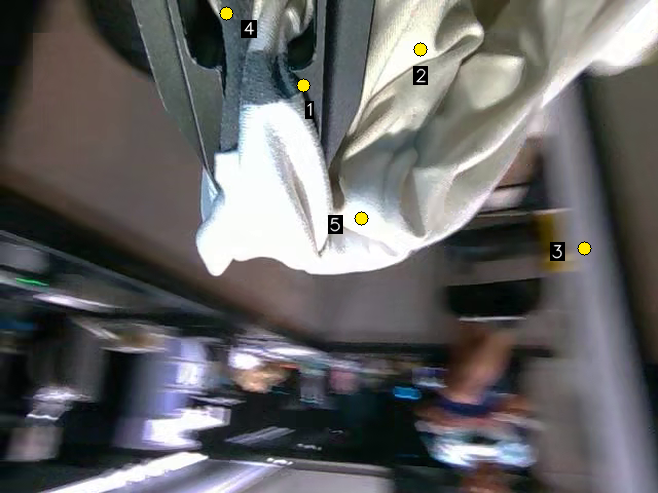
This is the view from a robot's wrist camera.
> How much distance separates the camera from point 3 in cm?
98.6 cm
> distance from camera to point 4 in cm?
7.0 cm
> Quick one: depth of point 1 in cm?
7.0 cm
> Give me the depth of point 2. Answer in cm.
9.3 cm
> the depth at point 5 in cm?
10.0 cm
